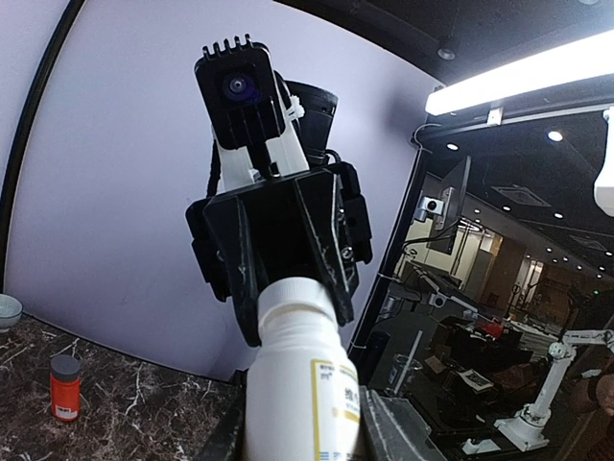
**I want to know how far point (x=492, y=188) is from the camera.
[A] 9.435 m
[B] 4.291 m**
[B]

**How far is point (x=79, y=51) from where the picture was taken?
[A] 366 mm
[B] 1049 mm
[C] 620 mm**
[C]

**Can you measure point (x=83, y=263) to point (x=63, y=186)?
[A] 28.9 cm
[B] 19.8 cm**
[B]

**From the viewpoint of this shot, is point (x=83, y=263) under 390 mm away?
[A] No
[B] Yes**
[A]

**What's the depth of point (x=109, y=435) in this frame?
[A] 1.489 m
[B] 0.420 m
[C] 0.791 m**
[B]

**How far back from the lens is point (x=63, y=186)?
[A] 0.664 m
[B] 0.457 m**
[A]

